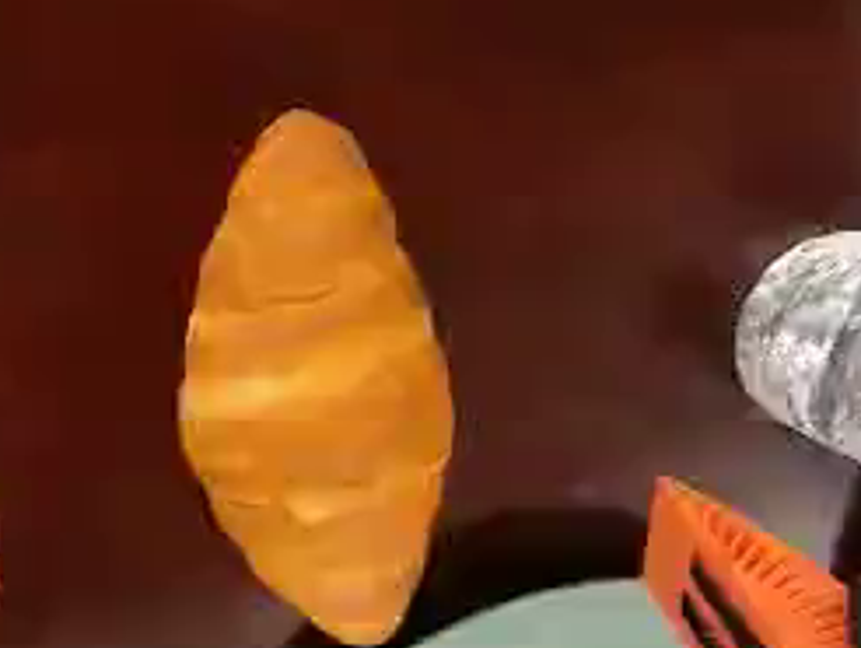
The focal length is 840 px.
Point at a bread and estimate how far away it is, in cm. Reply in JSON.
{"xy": [320, 411], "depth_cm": 19.4}
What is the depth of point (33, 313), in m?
0.220
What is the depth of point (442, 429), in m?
0.211
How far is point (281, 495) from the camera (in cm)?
20.0
